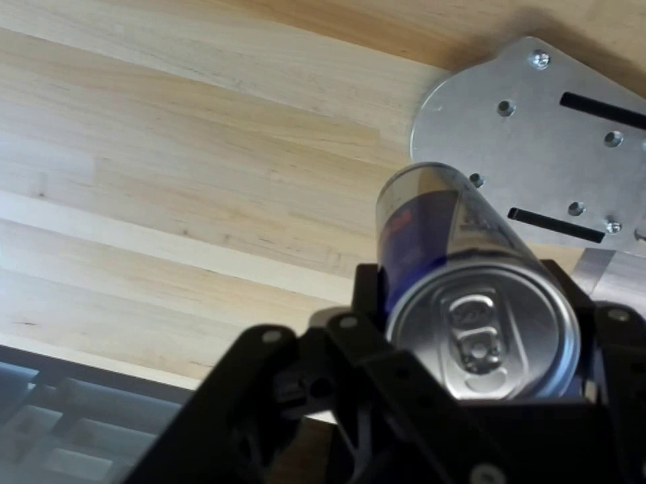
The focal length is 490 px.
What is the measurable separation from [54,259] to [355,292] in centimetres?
54.3

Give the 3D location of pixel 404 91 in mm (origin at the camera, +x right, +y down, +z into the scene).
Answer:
(73, -135, 440)

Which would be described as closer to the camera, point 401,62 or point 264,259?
point 401,62

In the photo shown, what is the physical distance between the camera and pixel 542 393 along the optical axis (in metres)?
0.129

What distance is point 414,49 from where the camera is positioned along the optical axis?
0.422 meters

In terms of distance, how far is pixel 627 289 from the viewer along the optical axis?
1.319 metres

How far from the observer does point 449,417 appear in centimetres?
8.3

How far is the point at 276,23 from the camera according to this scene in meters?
0.430

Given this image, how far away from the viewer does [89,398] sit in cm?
124.3

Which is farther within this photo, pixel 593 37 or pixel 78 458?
pixel 78 458

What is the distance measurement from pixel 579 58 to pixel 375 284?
371 millimetres

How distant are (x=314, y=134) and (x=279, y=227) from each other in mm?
108

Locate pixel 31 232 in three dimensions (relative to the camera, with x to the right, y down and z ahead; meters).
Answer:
(-0.320, -0.011, 0.574)

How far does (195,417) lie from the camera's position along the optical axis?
0.095 metres

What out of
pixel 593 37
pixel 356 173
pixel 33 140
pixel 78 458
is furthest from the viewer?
pixel 78 458

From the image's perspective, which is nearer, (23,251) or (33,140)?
(33,140)

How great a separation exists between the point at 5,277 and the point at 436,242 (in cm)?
61.6

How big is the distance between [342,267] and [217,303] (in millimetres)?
156

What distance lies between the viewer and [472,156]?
0.444 meters

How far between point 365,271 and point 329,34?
0.330 metres

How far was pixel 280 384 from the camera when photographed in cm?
11.4

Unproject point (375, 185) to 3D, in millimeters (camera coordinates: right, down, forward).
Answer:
(52, -55, 484)

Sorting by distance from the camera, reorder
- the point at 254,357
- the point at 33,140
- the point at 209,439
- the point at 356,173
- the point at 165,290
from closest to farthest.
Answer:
the point at 209,439 < the point at 254,357 < the point at 356,173 < the point at 33,140 < the point at 165,290
